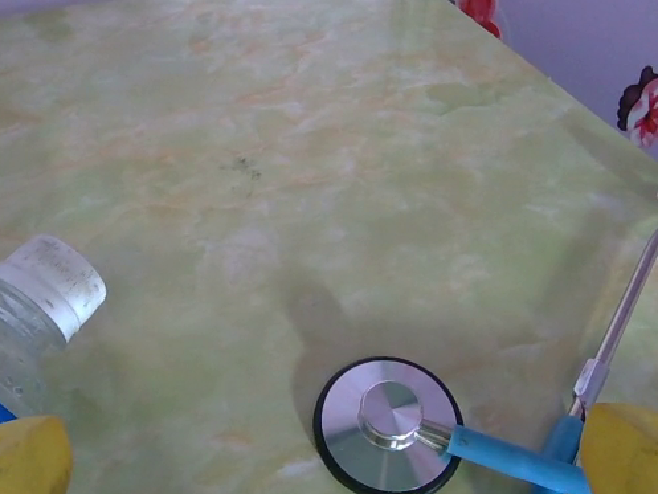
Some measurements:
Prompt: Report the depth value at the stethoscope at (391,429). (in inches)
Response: The stethoscope at (391,429) has a depth from the camera of 6.1 inches.

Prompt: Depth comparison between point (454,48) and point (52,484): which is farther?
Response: Of point (454,48) and point (52,484), the one sitting further away is point (454,48).

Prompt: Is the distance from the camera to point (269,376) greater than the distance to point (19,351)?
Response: Yes.

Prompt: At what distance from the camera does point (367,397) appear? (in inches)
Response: The picture puts point (367,397) at a depth of 6.4 inches.

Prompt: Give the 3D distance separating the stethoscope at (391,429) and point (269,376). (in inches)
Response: Between the stethoscope at (391,429) and point (269,376), the distance is 1.7 inches.

